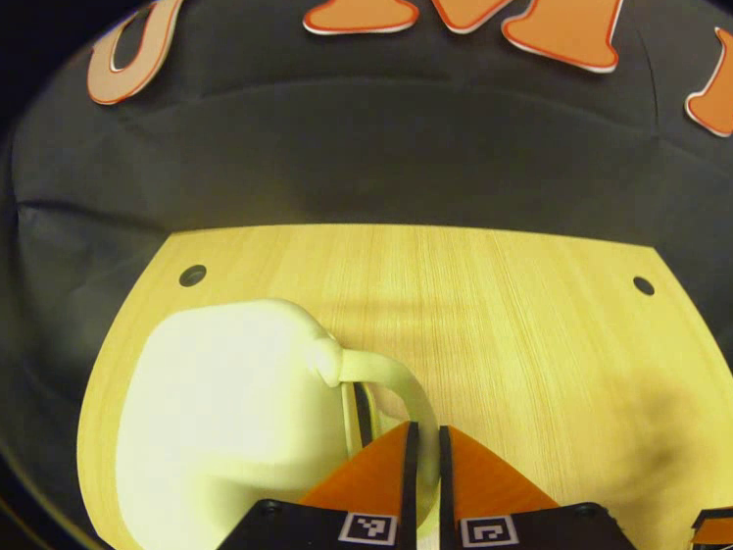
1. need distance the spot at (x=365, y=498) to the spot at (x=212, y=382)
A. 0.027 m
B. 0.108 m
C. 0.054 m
B
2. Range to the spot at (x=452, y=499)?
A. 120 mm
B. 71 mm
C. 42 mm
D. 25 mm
B
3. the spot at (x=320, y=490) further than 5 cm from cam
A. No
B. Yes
B
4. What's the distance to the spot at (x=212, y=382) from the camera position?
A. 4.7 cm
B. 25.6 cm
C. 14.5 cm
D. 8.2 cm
C
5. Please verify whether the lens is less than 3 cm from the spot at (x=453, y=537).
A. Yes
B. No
B
